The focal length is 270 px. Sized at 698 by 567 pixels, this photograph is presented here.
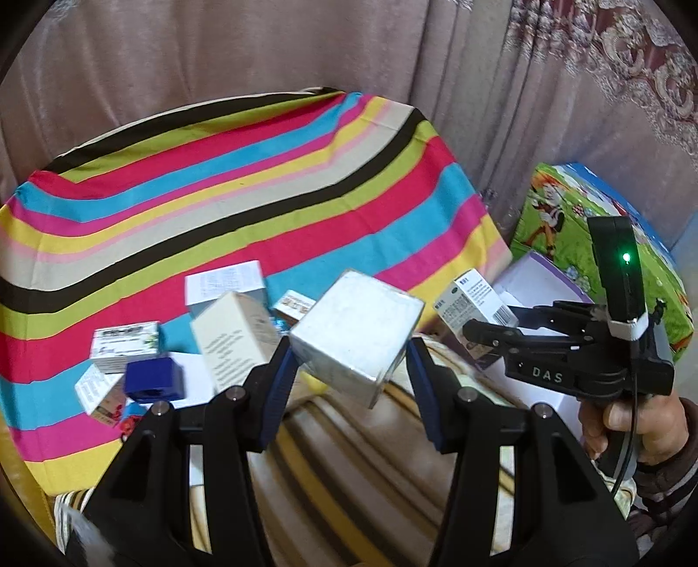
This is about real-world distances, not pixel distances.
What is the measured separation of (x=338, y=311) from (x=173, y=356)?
0.580 feet

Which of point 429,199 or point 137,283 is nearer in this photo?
point 137,283

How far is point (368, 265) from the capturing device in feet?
1.131

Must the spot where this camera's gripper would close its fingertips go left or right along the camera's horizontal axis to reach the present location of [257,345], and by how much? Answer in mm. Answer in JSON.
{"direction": "left", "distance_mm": 64}

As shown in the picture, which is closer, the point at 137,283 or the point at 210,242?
the point at 137,283

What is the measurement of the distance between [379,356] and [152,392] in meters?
0.178

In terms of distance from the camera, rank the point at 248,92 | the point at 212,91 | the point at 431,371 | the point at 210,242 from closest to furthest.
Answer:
the point at 431,371, the point at 210,242, the point at 212,91, the point at 248,92

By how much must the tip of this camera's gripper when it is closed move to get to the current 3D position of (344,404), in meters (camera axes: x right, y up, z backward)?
(-0.006, -0.059, -0.050)

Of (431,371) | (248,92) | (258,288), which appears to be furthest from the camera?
(248,92)

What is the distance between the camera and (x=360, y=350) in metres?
0.095

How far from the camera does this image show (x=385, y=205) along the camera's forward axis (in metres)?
0.433

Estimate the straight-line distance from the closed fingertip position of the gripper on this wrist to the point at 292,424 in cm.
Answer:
9.6

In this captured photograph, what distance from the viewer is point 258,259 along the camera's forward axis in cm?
32.8

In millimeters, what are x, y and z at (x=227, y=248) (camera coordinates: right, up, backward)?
(-168, 35, -333)

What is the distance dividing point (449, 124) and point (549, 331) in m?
0.763

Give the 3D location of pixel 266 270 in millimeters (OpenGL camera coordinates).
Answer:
(-104, 5, -315)

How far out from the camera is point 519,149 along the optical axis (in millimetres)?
840

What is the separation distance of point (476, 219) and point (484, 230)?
20 mm

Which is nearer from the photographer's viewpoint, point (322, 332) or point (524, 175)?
point (322, 332)

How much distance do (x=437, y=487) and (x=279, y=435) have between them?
0.112 metres

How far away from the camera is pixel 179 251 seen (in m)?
0.317

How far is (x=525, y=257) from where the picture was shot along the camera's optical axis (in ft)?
1.343

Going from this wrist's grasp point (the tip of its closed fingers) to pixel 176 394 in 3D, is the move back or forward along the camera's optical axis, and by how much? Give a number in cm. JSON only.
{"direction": "forward", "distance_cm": 2.7}

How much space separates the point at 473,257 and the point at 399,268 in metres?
0.110

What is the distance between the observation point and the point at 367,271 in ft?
1.103

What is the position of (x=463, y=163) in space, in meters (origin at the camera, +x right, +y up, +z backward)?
(0.467, 0.465, -0.994)

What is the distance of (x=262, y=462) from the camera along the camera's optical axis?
137 millimetres
